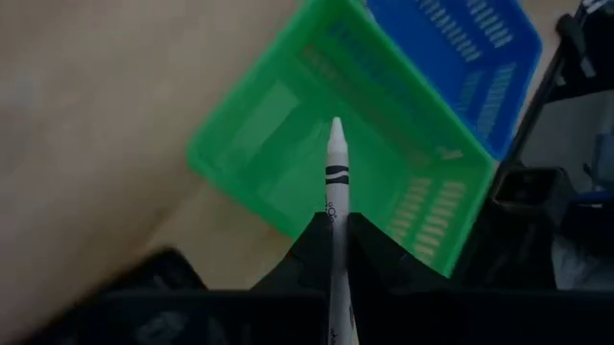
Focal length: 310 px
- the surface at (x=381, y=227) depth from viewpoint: 0.224 m
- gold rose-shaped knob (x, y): not visible
